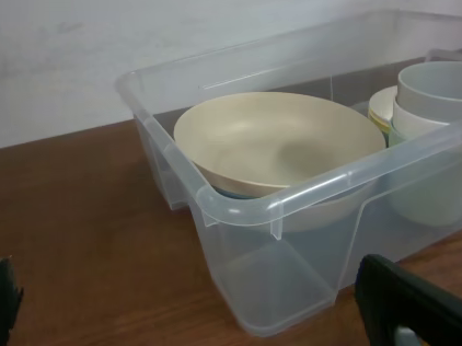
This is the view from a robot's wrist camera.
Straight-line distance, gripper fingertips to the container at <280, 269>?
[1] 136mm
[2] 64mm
1
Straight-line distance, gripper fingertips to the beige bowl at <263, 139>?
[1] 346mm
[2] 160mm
1
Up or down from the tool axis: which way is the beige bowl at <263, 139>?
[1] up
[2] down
2
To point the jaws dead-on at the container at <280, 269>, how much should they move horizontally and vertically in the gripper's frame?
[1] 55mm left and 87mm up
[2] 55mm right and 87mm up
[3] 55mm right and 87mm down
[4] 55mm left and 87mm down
3
